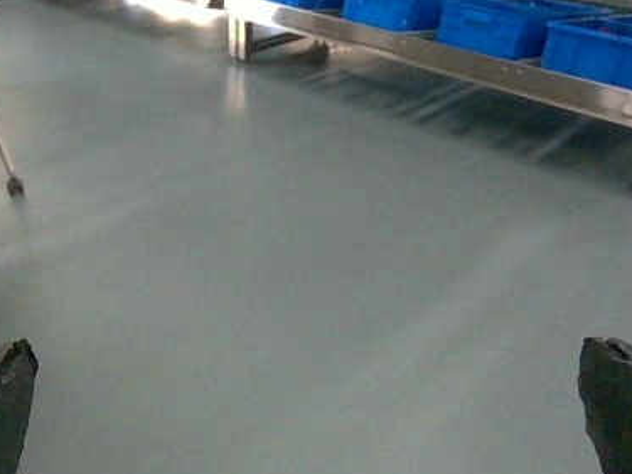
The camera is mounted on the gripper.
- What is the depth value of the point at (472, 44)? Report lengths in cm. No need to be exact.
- about 246 cm
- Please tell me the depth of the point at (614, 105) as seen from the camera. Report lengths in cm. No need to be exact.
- about 220 cm
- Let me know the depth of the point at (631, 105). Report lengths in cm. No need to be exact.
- about 218 cm
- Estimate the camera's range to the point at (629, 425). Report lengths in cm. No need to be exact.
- about 9 cm
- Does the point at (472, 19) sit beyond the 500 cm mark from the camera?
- no
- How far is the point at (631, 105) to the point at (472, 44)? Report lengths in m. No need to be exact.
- about 0.57 m
